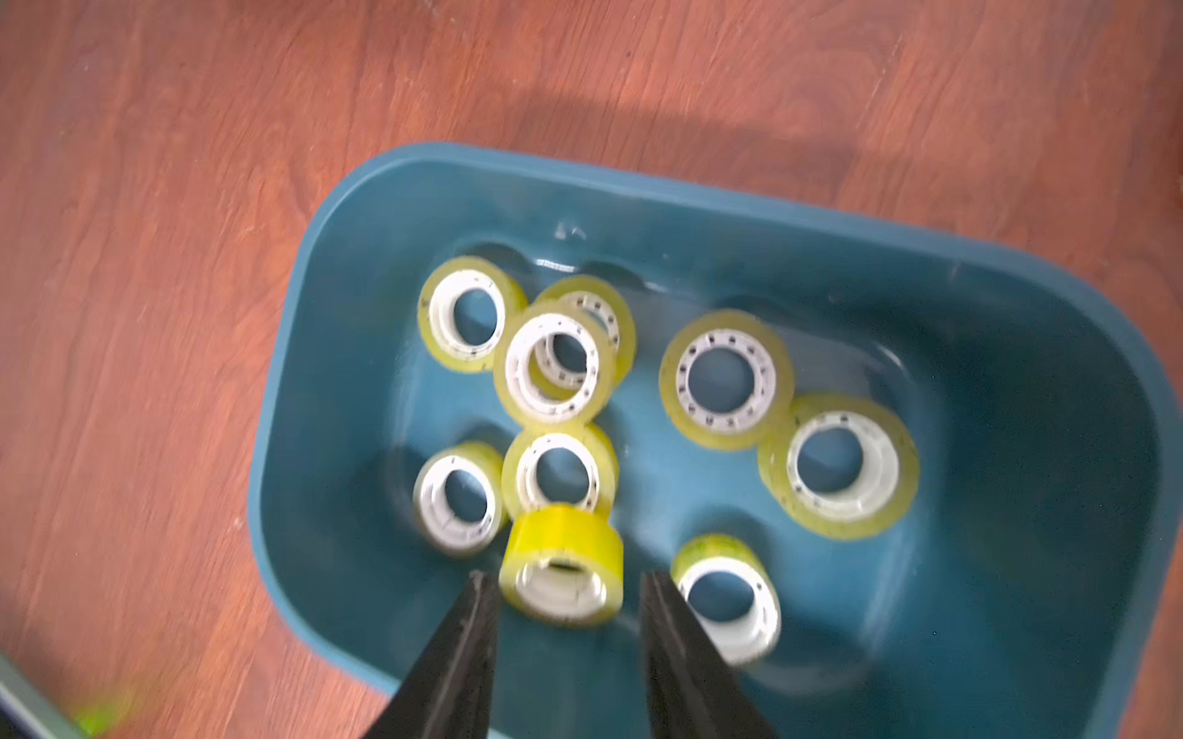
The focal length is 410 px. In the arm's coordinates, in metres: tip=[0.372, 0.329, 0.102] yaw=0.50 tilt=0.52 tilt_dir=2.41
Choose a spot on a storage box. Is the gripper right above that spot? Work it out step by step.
Storage box: pixel (1037, 383)
Going straight down, the gripper lands at: (613, 505)
Gap right in the picture ≈ 0.123 m
Gap up in the picture ≈ 0.047 m
Picture right, in the arm's axes = (cos(yaw), sin(yaw)) = (cos(0.50), sin(0.50)) = (0.878, 0.479)
Picture up, in the arm's axes = (-sin(yaw), cos(yaw)) = (-0.479, 0.878)
Move = gap right × picture right + gap up × picture up = 0.123 × (0.878, 0.479) + 0.047 × (-0.479, 0.878) = (0.085, 0.100) m
Target = tip + move = (0.372, 0.329) + (0.085, 0.100) = (0.457, 0.429) m
Length of the move = √(0.085² + 0.100²) = 0.131 m
Lined up (within 0.02 m)? 0.131 ≥ 0.02, so no
